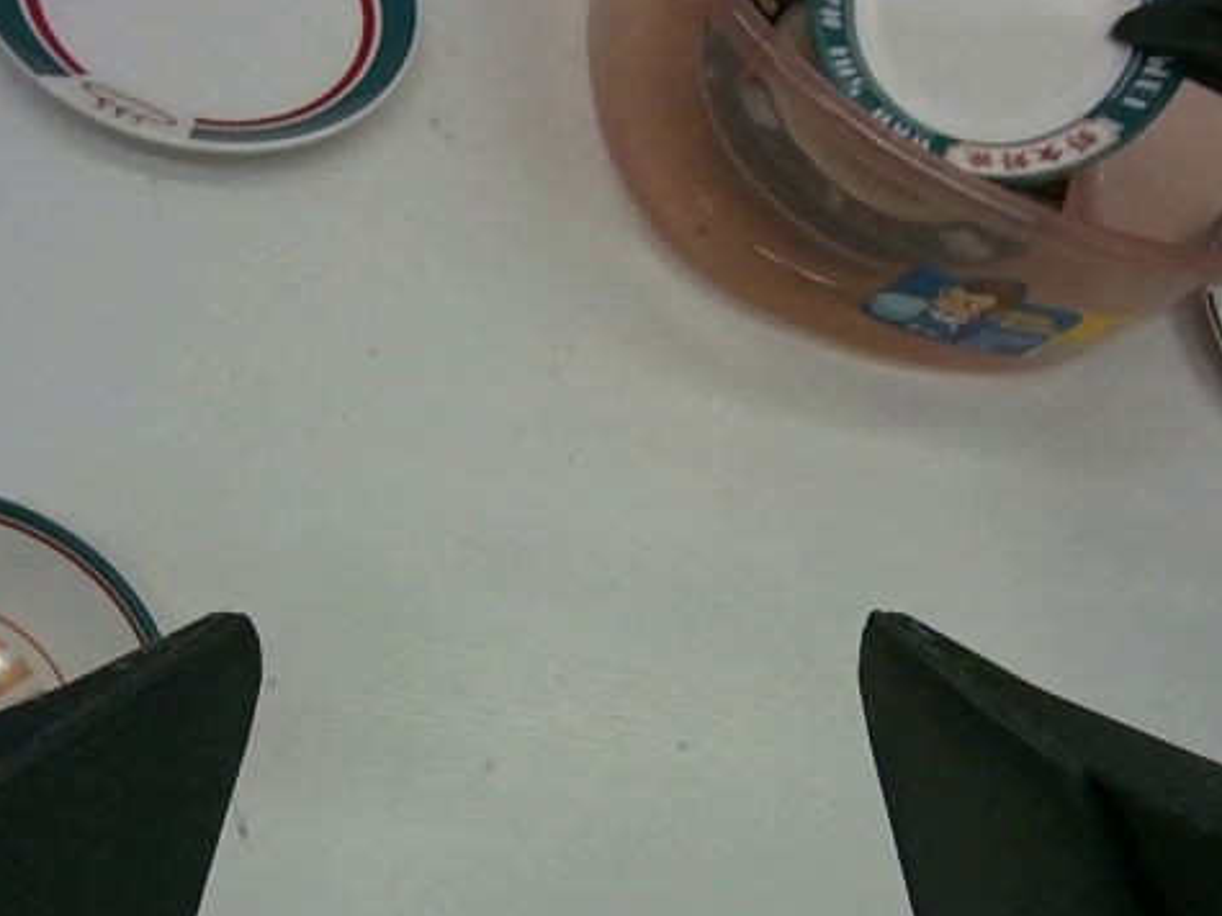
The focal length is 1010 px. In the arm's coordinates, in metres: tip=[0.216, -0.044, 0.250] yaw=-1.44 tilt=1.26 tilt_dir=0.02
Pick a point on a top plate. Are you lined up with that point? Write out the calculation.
Top plate: pixel (237, 21)
Where the gripper would land if it went straight down: (378, 793)
Offset right in the picture ≈ -0.091 m
Offset up in the picture ≈ 0.353 m
Picture right, in the arm's axes = (cos(yaw), sin(yaw)) = (cos(-1.44), sin(-1.44)) = (0.130, -0.991)
Picture up, in the arm's axes = (-sin(yaw), cos(yaw)) = (0.991, 0.130)
Move = offset right * picture right + offset up * picture up = -0.091 * (0.130, -0.991) + 0.353 * (0.991, 0.130) = (0.338, 0.136) m
Goal = tip + move = (0.216, -0.044) + (0.338, 0.136) = (0.554, 0.092) m
Distance to move = sqrt(0.338^2 + 0.136^2) = 0.364 m
Lined up (within 0.02 m)? 0.364 >= 0.02, so no
